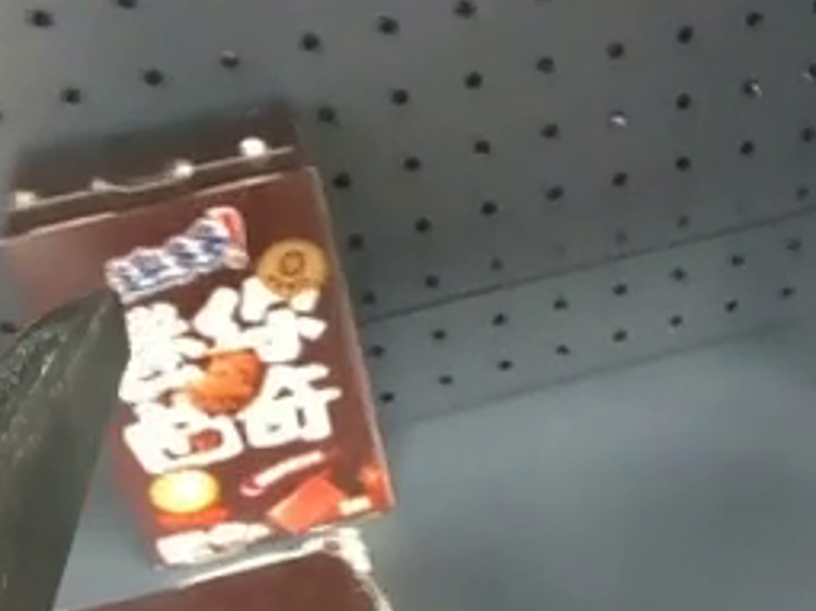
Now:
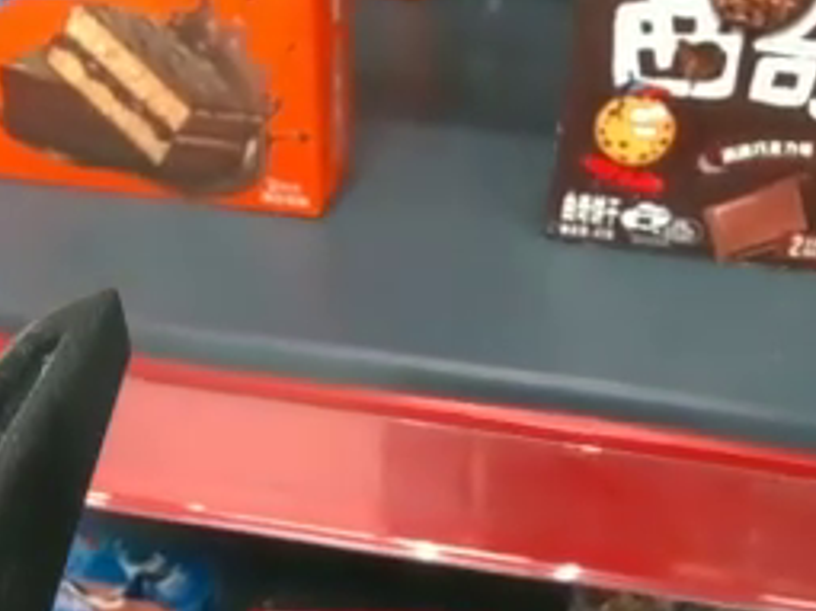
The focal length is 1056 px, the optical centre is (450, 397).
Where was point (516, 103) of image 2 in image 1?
out of view
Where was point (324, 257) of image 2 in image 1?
out of view
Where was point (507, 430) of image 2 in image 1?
out of view
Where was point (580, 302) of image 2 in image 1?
out of view
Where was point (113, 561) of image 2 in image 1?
out of view
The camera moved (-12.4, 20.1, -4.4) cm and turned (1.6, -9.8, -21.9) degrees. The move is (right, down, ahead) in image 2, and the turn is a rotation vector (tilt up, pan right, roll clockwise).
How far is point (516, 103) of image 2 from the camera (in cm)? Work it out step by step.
In image 1: out of view, so can't triangulate
Estimated depth ≈ 38.0 cm
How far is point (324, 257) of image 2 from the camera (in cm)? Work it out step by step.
In image 1: out of view, so can't triangulate
Estimated depth ≈ 29.5 cm
